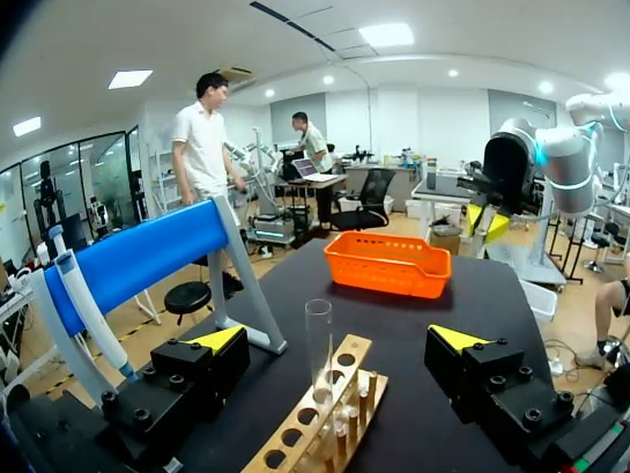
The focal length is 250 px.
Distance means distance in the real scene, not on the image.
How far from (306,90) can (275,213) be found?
3.58 metres

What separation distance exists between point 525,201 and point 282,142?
6.44m

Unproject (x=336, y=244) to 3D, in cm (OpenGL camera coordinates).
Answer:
(5.7, -2.1, -63.2)

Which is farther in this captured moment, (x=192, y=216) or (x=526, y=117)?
(x=526, y=117)

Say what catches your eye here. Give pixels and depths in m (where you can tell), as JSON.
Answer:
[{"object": "test tube", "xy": [319, 342], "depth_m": 0.186}, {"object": "pipette", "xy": [87, 313]}]

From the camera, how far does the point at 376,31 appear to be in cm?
206.2

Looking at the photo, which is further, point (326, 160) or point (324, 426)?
point (326, 160)

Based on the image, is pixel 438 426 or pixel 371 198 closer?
pixel 438 426

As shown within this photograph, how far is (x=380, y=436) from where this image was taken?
226 millimetres

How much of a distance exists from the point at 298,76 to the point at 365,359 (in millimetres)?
4639

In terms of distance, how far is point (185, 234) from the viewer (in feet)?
0.94

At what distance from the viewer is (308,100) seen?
536.8 cm

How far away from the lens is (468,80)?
3.22 metres

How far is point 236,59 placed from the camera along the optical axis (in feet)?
9.04

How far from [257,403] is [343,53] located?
4.02 meters

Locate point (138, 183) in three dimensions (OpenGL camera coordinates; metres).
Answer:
(-4.173, 1.242, -4.564)

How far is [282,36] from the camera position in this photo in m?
2.25

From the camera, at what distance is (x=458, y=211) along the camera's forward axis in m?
2.75
